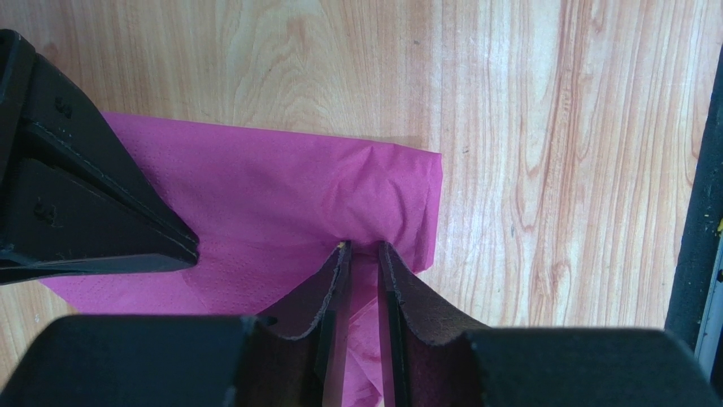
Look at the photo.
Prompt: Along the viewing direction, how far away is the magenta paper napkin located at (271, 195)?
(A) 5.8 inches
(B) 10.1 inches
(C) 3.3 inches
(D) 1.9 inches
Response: A

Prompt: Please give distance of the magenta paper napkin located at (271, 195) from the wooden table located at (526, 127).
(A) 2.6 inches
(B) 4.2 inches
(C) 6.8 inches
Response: B

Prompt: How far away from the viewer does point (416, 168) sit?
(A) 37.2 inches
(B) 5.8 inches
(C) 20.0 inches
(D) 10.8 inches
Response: B

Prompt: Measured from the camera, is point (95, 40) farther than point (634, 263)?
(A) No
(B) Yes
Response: A

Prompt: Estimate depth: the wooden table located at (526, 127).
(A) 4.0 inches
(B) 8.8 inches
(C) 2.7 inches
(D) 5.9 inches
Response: D

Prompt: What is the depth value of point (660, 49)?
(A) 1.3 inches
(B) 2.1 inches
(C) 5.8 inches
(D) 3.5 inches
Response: C

